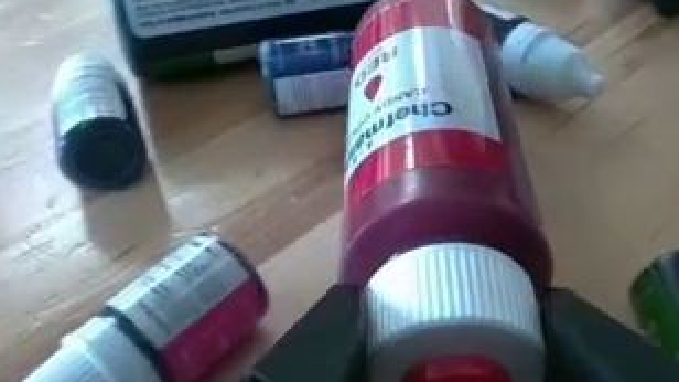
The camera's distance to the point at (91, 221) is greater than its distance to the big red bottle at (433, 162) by 5.0 cm.
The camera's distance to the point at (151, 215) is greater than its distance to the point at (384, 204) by 5.3 cm.
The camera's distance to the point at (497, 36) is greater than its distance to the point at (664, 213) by 3.3 cm.
